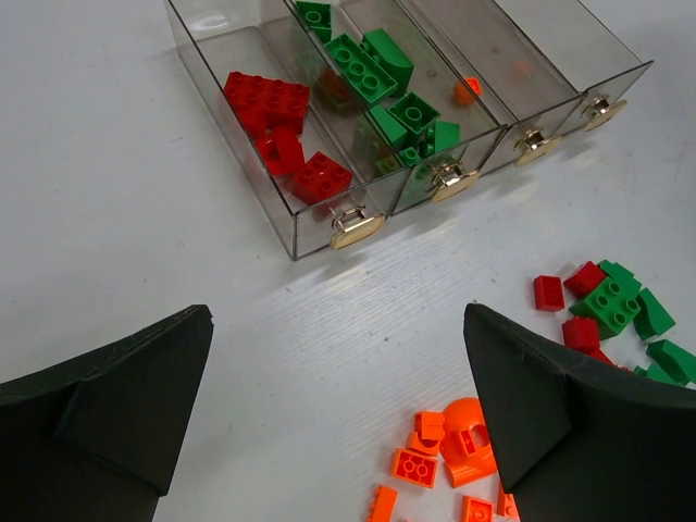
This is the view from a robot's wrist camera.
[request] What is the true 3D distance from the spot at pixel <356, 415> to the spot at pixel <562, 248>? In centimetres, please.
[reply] approx. 20.6 centimetres
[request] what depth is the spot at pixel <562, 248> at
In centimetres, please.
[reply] approx. 33.1 centimetres
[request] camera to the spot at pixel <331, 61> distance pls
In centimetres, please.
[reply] approx. 29.4 centimetres
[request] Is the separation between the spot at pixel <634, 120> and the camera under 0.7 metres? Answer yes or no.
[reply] yes
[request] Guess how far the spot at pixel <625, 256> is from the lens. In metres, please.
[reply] approx. 0.336 metres
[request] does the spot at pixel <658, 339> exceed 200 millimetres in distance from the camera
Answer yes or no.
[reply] yes
